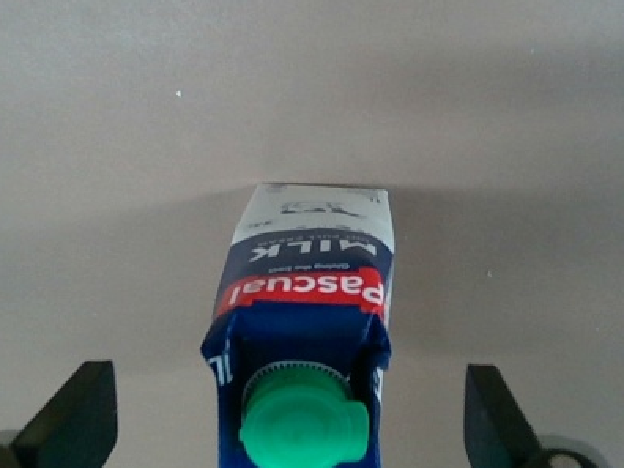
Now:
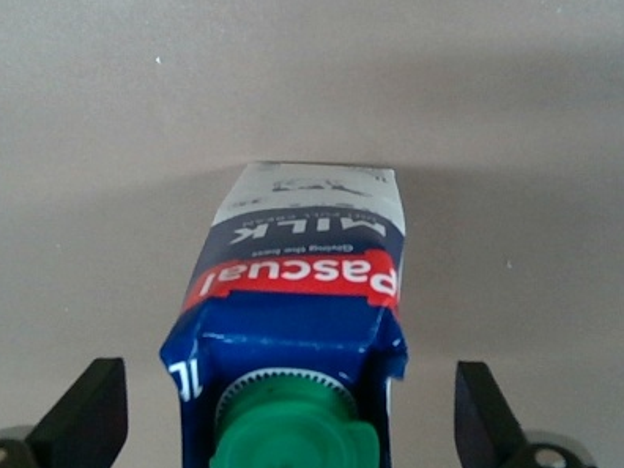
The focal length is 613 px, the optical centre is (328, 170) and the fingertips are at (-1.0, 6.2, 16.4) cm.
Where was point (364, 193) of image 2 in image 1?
[360, 214]
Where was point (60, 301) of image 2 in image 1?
[90, 307]
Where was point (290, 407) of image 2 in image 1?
[300, 390]
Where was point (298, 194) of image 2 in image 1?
[303, 217]
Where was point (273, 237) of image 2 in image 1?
[285, 256]
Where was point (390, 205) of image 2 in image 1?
[381, 225]
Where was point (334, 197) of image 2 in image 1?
[334, 220]
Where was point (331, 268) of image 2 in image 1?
[332, 283]
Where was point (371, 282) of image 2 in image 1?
[363, 294]
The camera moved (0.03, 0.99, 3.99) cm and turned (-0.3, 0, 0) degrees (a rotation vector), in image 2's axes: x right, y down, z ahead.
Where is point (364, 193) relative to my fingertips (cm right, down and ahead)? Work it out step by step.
In image 1: (360, 214)
Lens distortion: small
Corrected for the turn = (360, 214) rotated by (0.3, 0, 0) degrees = (360, 211)
Shift in y = 211 - 193 = 18 px
Pixels from centre = 211 - 170 = 41 px
Depth = (focal length * move down - pixels from centre * move ahead) / shift = (613 * 0.99 - 41 * 3.99) / 18 = (606.87 - 163.59) / 18 = 443.28 / 18 = 24.6 cm
Right of the camera = (x - centre x) * depth / focal length = (364 - 328) * 24.6 / 613 = 1.4 cm
Down from the camera = (y - centre y) * depth / focal length = (193 - 170) * 24.6 / 613 = 0.9 cm
Offset = (right, down, depth) - fingertips = (1.4, 0.9, 24.6) - (-1.0, 6.2, 16.4) = (2.4, -5.3, 8.2) cm
Between the fingers? no
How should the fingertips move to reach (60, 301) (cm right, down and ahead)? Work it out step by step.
In image 1: (90, 307)
Lens distortion: small
Corrected for the turn = (90, 307) rotated by (0.3, 0, 0) degrees = (90, 304)
Shift in x = 90 - 60 = 30 px
Pixels from centre = 90 - 328 = -238 px
Depth = (focal length * move right - pixels from centre * move ahead) / shift = (613 * 0.03 - (-238) * 3.99) / 30 = (18.39 - (-949.62)) / 30 = 968.01 / 30 = 32.3 cm
Right of the camera = (x - centre x) * depth / focal length = (60 - 328) * 32.3 / 613 = -14.1 cm
Down from the camera = (y - centre y) * depth / focal length = (301 - 170) * 32.3 / 613 = 6.9 cm
Offset = (right, down, depth) - fingertips = (-14.1, 6.9, 32.3) - (-1.0, 6.2, 16.4) = (-13.1, 0.7, 15.9) cm
Between the fingers? no
